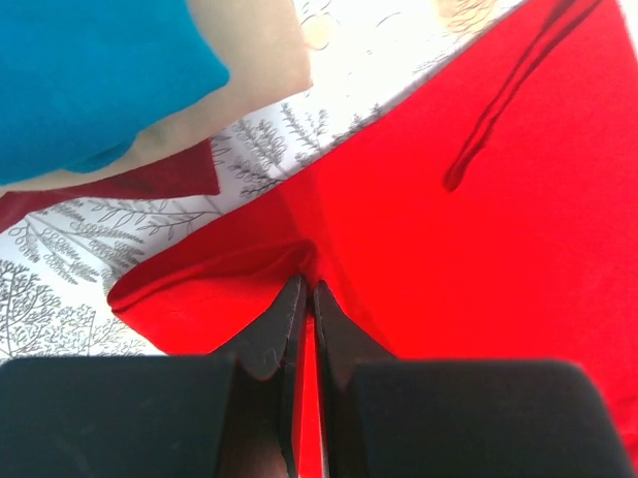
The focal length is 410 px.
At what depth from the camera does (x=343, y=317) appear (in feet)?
0.34

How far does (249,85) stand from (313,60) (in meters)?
0.05

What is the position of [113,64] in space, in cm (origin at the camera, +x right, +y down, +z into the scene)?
(-4.2, -3.5, 8.0)

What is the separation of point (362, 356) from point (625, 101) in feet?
0.73

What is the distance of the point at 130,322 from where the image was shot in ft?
0.61

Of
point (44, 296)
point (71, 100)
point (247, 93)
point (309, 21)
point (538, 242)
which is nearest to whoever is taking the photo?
point (71, 100)

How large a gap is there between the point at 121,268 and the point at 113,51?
12.0 centimetres

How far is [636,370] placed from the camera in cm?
35.5

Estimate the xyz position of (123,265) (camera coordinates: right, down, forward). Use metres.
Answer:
(-0.087, 0.012, 0.178)

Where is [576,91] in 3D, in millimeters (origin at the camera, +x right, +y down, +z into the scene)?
(128, -73, 201)

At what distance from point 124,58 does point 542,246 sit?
0.25 meters

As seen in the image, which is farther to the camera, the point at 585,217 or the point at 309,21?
the point at 585,217

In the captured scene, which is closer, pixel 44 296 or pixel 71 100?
pixel 71 100

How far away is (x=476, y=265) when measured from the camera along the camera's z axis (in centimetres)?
24.0

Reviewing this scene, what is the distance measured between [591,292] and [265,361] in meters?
0.29

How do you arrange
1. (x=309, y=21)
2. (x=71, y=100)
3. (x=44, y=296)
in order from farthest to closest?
(x=44, y=296)
(x=309, y=21)
(x=71, y=100)

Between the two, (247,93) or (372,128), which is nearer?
(247,93)

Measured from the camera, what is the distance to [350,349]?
0.270 feet

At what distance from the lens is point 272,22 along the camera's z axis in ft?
0.38

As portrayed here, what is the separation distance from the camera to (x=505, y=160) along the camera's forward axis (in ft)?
0.68

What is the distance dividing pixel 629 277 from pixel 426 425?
1.101ft

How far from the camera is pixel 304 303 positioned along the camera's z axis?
11.5 centimetres

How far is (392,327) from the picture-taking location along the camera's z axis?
0.814 feet
